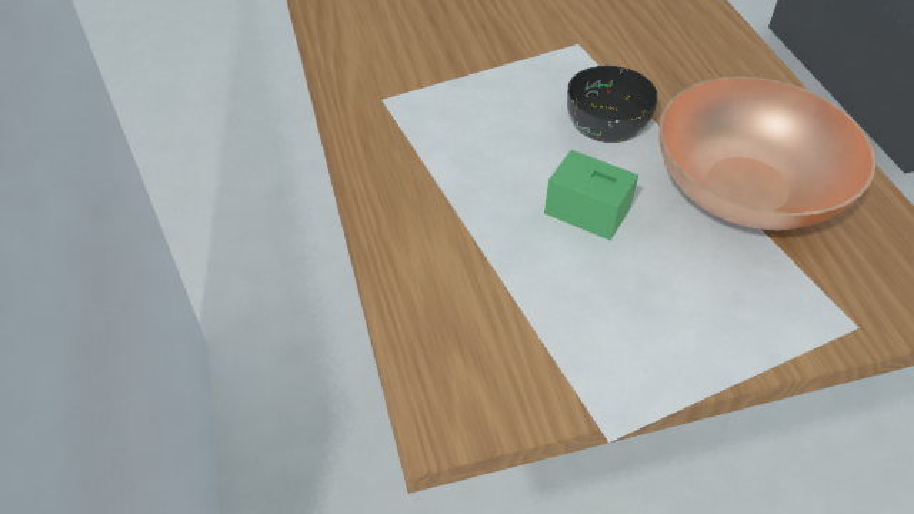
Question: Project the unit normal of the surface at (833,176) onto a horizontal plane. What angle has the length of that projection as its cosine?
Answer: 45 degrees

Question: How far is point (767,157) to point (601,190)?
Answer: 21.1 cm

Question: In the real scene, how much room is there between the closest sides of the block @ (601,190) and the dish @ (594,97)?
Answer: 6.7 cm

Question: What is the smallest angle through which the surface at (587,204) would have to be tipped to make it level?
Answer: 89 degrees

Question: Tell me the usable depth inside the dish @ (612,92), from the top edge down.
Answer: 3.4 cm

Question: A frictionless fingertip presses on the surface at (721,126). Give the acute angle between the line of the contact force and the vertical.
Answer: 41 degrees

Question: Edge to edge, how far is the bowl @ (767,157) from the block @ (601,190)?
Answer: 2.9 cm

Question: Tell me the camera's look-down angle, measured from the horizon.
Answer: 49 degrees

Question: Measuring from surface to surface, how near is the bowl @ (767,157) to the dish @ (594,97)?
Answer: 2.4 cm

